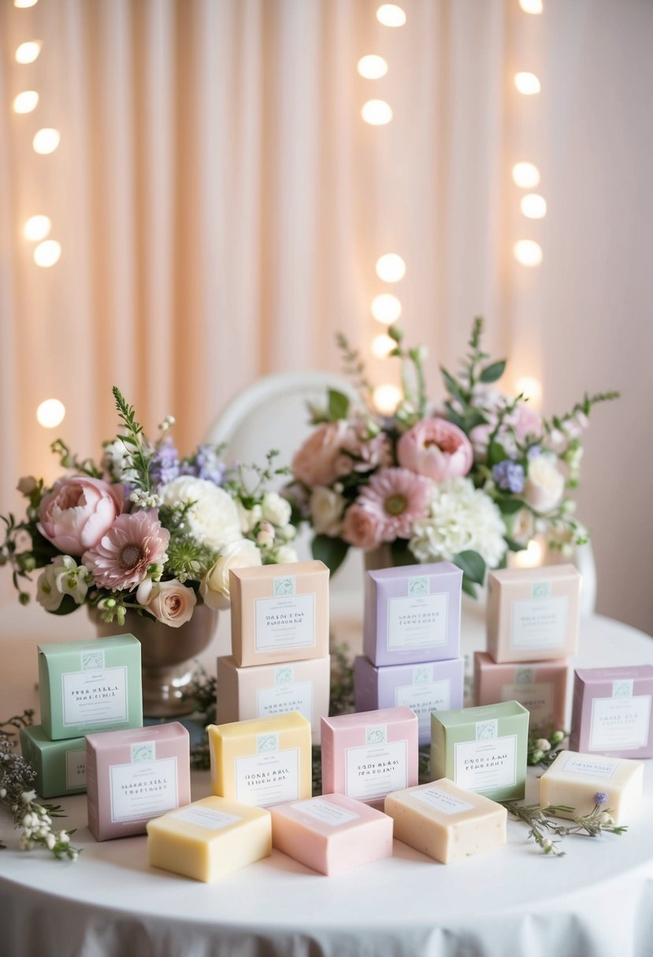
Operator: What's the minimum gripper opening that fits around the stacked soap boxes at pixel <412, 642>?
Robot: approx. 3.0 in
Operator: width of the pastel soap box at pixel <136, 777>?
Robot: approx. 3.2 in
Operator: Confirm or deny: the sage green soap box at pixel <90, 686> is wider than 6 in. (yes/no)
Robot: no
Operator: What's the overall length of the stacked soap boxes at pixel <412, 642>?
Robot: approx. 5.7 in
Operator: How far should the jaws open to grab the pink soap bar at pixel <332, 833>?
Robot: approx. 2.2 in
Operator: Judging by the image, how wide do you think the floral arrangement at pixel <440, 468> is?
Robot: approx. 10.6 in
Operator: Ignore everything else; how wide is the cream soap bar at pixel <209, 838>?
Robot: approx. 2.2 in
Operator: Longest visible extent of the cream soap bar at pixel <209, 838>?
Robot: approx. 3.4 in
